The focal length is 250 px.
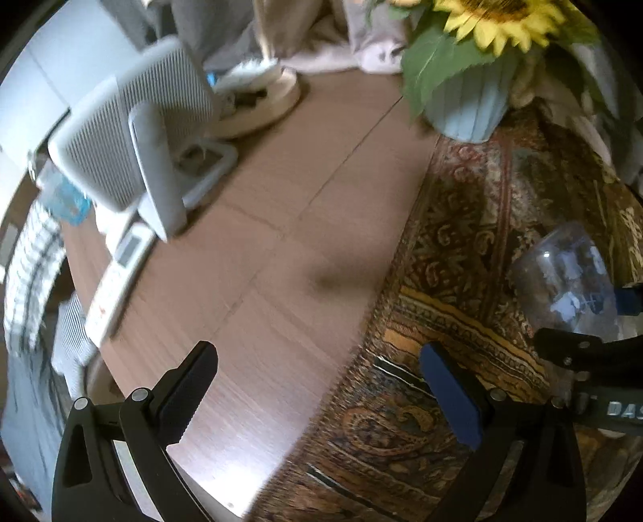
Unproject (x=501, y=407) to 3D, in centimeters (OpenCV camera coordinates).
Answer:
(6.0, 4.5, 5.6)

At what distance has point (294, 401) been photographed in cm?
17.3

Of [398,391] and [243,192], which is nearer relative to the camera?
[398,391]

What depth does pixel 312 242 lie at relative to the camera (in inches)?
8.68

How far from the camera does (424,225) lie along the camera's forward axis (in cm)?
21.0

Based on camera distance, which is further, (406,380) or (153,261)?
(153,261)

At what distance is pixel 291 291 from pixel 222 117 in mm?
271

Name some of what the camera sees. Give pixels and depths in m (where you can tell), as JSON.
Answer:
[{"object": "wooden table", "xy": [281, 257], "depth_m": 0.220}, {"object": "cup", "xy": [567, 281]}, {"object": "paisley cloth", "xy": [462, 241], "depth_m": 0.199}, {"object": "vase", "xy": [466, 109]}]

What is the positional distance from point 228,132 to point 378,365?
343 millimetres

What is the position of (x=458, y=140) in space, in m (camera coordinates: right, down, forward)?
(0.179, -0.169, 0.246)

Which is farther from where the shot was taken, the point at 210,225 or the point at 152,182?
the point at 210,225

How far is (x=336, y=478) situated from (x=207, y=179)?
337 millimetres

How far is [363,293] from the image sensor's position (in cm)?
19.6

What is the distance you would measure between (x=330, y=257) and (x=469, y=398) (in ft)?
0.536

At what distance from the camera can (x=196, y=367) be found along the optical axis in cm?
8.4

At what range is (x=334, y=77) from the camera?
34.2cm

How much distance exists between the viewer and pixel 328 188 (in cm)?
24.0

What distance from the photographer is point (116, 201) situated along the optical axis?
173 mm
